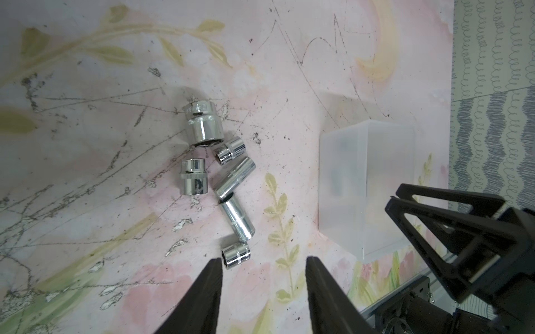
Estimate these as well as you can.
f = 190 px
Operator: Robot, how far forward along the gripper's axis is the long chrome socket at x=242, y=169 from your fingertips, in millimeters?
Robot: Around 104 millimeters
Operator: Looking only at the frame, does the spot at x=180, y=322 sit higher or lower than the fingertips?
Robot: Lower
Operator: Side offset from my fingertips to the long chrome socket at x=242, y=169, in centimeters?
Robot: 2.1 centimeters left
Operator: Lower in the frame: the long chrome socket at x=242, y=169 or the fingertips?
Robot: The fingertips
